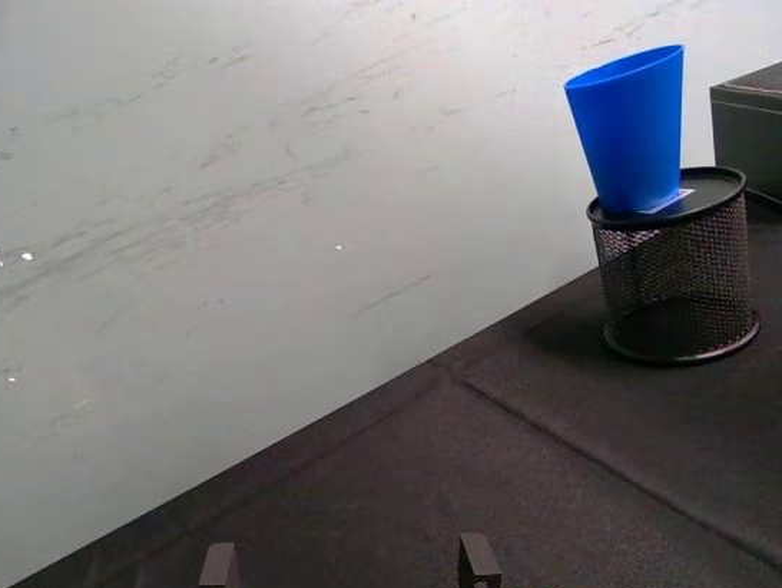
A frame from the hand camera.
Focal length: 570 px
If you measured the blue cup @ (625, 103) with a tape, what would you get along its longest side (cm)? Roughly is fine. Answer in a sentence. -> The object referred to as the blue cup @ (625, 103) is roughly 9 centimetres long.
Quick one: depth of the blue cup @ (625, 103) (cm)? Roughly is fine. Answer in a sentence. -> Looking through the camera, the blue cup @ (625, 103) is about 31 centimetres away.
